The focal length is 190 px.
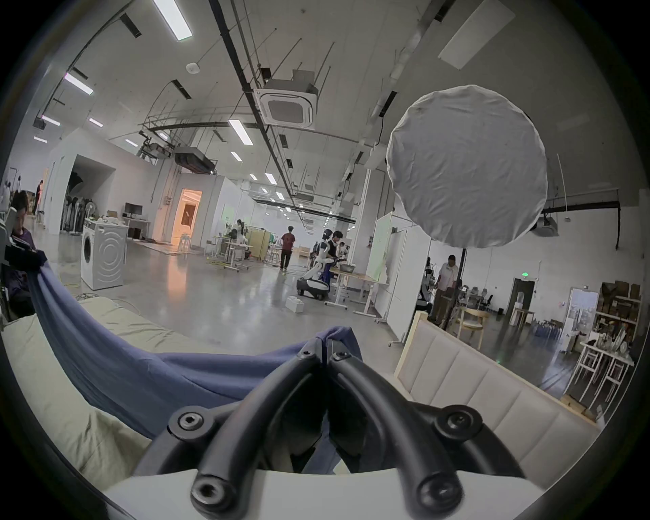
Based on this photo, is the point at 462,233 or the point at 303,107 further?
the point at 303,107

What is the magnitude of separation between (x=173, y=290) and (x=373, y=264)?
3.81m

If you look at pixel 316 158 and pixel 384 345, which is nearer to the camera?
pixel 384 345

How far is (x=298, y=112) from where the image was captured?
258.9 centimetres

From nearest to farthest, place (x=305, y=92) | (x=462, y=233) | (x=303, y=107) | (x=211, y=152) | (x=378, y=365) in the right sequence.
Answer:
(x=462, y=233) → (x=378, y=365) → (x=305, y=92) → (x=303, y=107) → (x=211, y=152)

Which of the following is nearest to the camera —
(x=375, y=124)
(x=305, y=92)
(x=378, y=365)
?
(x=378, y=365)

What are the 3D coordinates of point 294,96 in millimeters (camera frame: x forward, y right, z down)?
(2194, -469, -2469)

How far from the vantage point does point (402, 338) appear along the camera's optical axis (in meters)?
2.39

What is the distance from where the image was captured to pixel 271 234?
701.1 centimetres

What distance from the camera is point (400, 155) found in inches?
32.35

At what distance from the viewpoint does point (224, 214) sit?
659.3 cm

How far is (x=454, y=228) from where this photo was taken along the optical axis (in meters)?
0.85

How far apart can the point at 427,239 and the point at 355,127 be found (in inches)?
175.57

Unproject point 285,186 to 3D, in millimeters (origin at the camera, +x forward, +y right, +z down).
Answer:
(7201, -1585, -2931)

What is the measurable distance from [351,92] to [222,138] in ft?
15.70

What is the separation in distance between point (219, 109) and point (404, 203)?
5989mm

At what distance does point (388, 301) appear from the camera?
3.41m

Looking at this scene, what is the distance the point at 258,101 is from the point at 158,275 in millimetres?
3615

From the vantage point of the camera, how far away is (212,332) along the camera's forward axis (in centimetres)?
170.0

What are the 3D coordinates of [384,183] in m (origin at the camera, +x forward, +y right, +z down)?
(5.770, 1.939, -2.512)

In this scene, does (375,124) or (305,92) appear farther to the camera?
(375,124)

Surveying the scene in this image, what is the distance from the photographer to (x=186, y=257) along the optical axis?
4750mm

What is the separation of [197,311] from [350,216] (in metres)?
6.32
